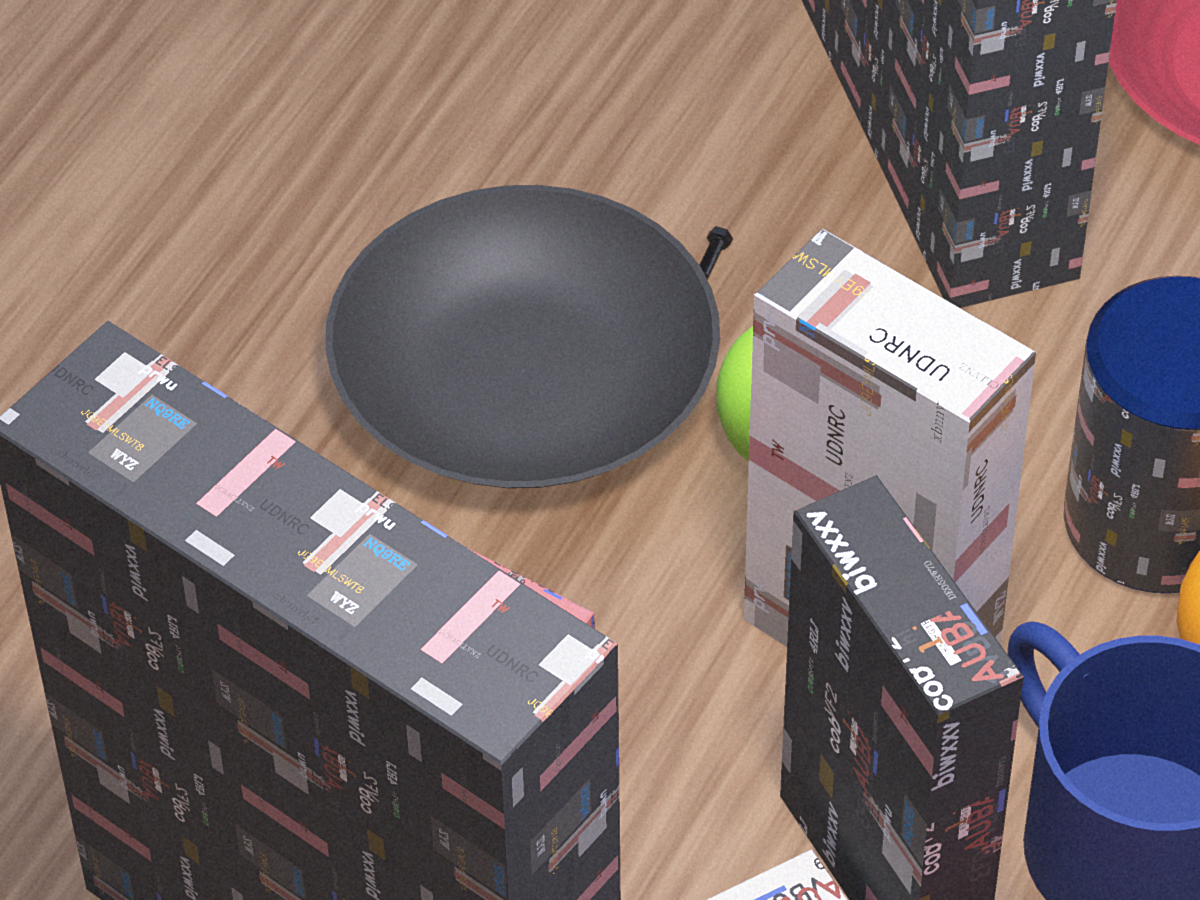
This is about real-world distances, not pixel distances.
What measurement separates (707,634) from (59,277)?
32.3 cm

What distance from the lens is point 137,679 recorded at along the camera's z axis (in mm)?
1275

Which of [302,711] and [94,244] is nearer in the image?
[302,711]

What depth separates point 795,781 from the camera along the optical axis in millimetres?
1432

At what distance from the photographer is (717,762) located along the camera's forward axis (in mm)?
1467

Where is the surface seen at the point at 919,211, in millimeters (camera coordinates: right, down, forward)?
(132, -98, 1610)

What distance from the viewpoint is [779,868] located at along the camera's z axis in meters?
1.407

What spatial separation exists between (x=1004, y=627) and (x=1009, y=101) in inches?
8.01

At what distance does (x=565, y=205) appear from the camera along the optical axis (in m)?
1.608

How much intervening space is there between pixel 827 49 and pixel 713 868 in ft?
1.369

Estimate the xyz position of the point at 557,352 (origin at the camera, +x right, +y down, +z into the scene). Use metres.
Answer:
(-0.017, -0.040, 1.587)

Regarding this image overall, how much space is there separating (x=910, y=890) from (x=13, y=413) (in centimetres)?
36.2

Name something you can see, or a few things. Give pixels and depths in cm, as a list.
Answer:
- box (884, 413): 135.1 cm
- bowl (522, 336): 159.3 cm

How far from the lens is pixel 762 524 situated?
1452mm

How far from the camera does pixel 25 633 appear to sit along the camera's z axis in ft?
4.946

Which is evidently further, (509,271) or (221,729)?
(509,271)

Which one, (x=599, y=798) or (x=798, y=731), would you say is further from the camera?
(x=798, y=731)

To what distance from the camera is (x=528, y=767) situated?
115.9 centimetres
